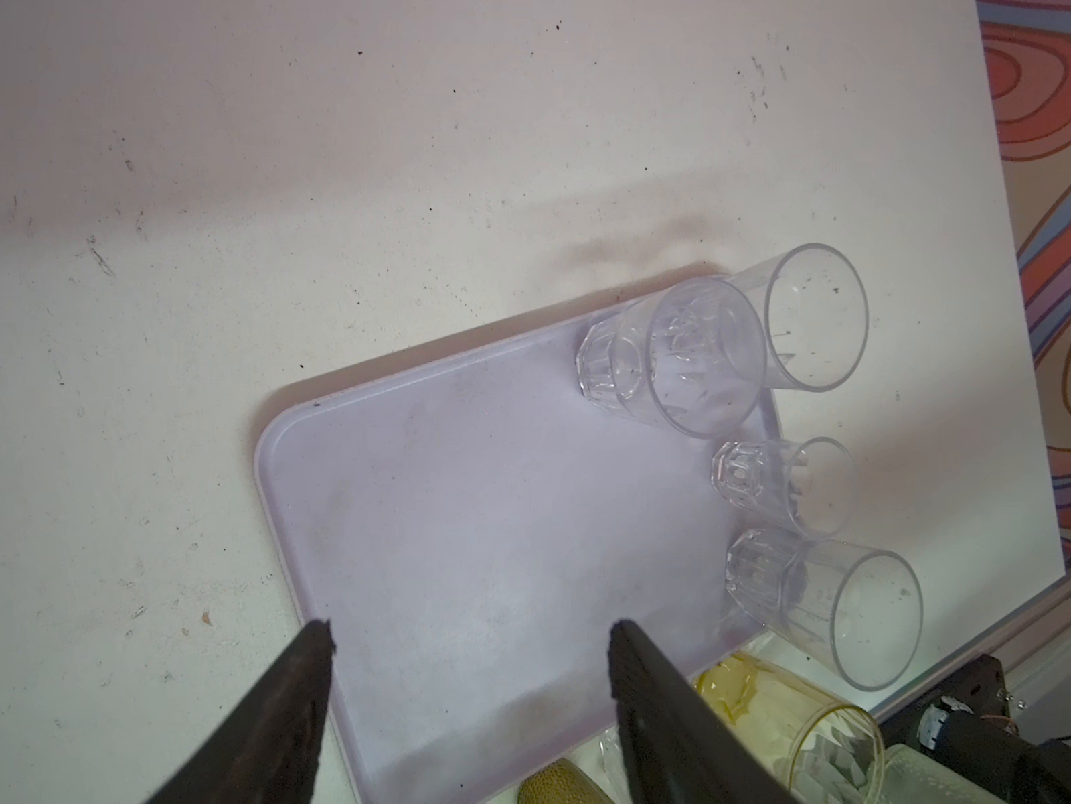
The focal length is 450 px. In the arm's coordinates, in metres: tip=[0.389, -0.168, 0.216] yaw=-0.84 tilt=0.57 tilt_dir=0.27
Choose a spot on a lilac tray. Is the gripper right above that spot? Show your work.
Lilac tray: pixel (486, 517)
Where the gripper would land: (378, 494)
Error right in the picture ~ 0.072 m
Error up in the picture ~ -0.019 m
Picture right, in the arm's axes = (cos(yaw), sin(yaw)) = (cos(-0.84), sin(-0.84)) = (0.667, -0.745)
Picture up, in the arm's axes = (-sin(yaw), cos(yaw)) = (0.745, 0.667)
Move = error right * picture right + error up * picture up = 0.072 * (0.667, -0.745) + (-0.019) * (0.745, 0.667) = (0.034, -0.066) m
Target = tip + move = (0.389, -0.168) + (0.034, -0.066) = (0.423, -0.234) m
Length of the move = sqrt(0.034**2 + (-0.066)**2) = 0.074 m
Lined up (within 0.02 m)? 0.074 >= 0.02, so no
